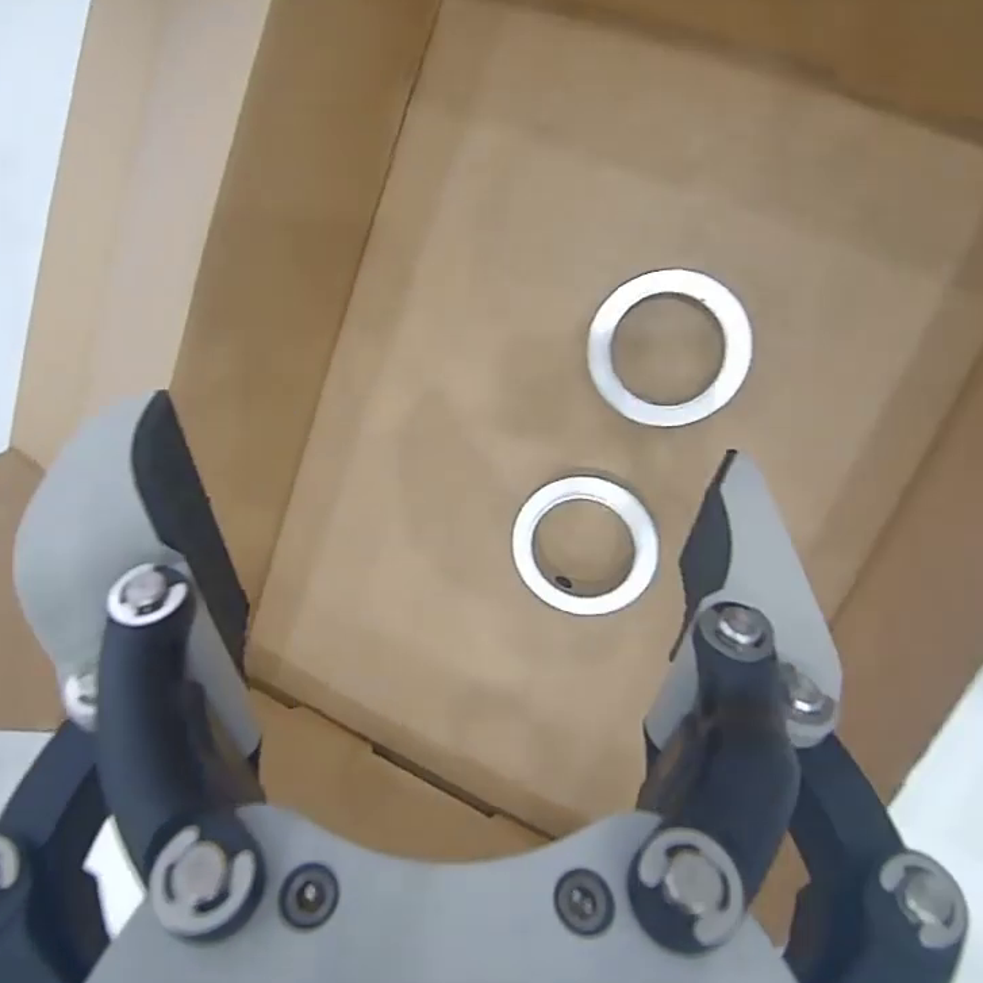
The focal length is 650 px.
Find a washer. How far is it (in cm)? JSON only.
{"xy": [698, 287], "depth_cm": 19.7}
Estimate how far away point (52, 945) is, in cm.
6.5
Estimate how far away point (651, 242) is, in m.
0.209
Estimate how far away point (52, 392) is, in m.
0.397
